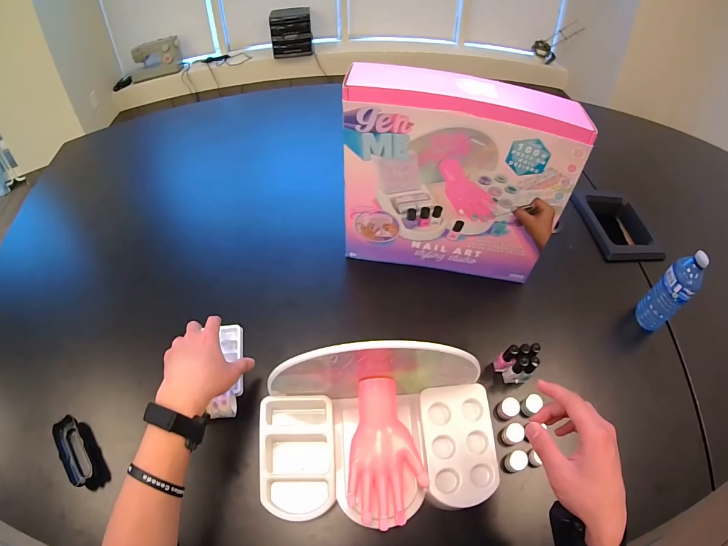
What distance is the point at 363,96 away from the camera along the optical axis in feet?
1.331

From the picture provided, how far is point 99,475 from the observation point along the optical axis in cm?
38.4

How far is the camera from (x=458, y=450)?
0.411 m

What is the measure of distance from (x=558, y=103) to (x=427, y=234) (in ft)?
0.898

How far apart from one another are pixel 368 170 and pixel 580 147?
0.278 m

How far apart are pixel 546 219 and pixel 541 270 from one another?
0.182 metres

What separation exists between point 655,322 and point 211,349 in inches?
29.16

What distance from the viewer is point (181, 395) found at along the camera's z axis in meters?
0.333

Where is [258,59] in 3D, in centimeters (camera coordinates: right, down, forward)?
(-64.3, -137.9, 208.8)

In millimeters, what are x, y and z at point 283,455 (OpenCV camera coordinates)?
(-99, 229, 434)

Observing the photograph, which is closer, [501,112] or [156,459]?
[156,459]

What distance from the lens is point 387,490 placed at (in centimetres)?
36.4

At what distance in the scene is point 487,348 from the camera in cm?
56.0

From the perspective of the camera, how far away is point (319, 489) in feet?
1.289

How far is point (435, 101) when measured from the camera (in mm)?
395

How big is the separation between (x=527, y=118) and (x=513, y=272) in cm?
28.0

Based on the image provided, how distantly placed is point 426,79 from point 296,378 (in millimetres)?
398

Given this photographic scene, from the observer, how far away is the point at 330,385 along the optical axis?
462mm

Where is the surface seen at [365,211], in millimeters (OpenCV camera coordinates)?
(3, -89, 548)
